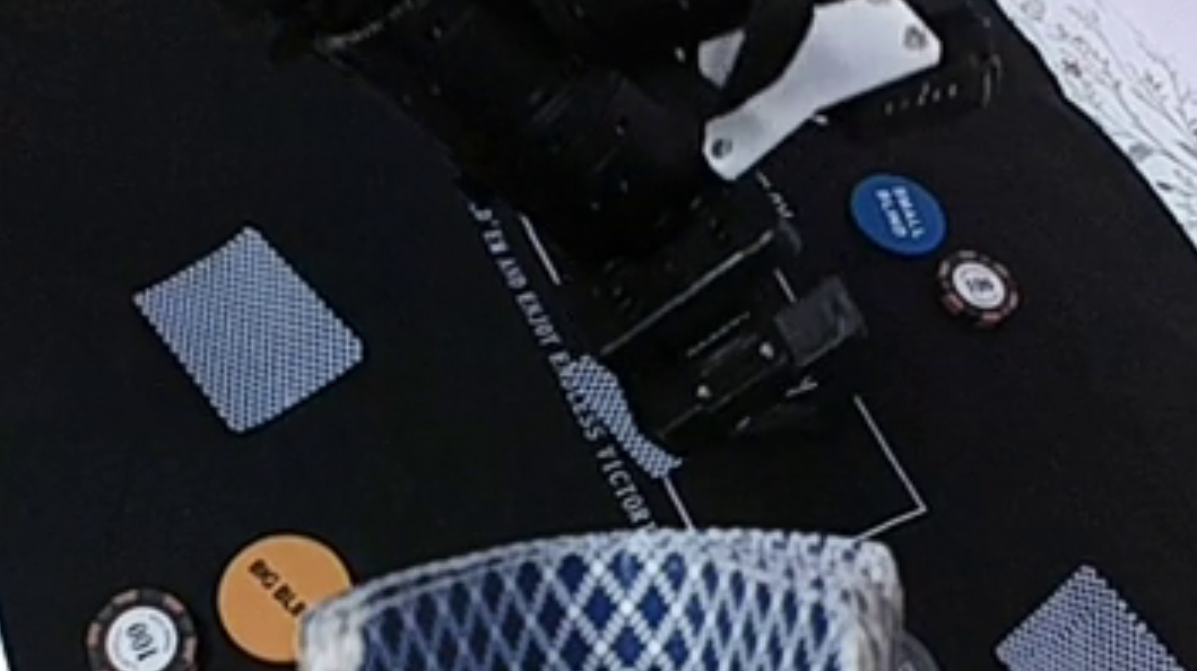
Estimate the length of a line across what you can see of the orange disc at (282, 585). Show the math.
Physical size ≈ 4.7 cm
Opposite edges: (238, 646), (314, 542)
Apparent size = √((314 - 238)² + (646 - 542)²) = 129 px
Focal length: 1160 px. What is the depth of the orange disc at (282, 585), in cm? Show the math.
Distance from the camera = focal length · physical size / apparent size = 1160 · 4.7 / 129 = 42.3 cm
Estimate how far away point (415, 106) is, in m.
0.262
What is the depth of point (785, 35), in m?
0.225
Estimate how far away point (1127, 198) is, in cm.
57.0
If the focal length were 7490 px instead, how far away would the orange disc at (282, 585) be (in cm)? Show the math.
Distance from the camera = focal length · physical size / apparent size = 7490 · 4.7 / 129 = 272.9 cm
